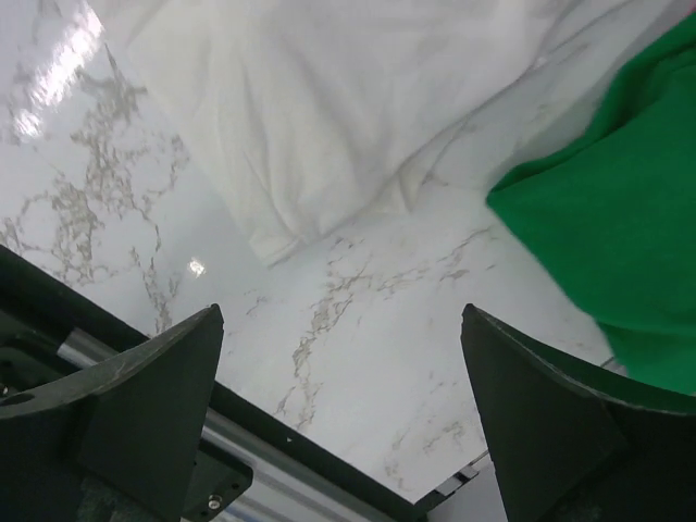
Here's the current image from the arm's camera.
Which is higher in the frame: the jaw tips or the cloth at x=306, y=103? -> the cloth at x=306, y=103
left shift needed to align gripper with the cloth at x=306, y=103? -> yes
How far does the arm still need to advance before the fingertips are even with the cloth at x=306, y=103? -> approx. 12.8 centimetres
